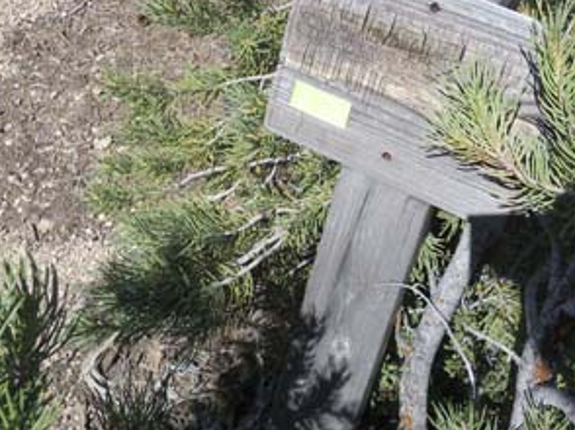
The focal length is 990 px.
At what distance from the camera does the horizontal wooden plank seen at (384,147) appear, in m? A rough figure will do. 1.24 meters
